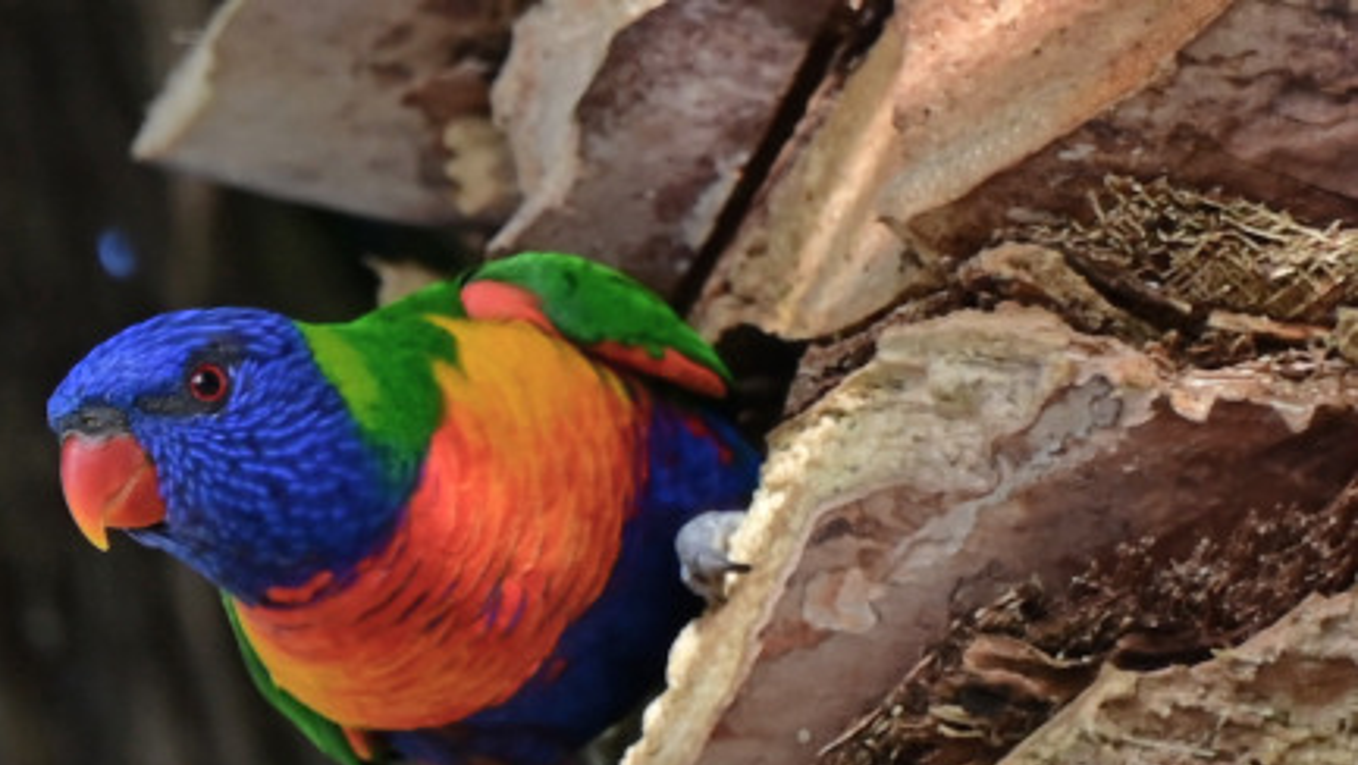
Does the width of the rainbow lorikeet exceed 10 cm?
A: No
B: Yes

A: No

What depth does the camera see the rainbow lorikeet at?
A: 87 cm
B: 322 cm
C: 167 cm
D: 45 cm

D: 45 cm

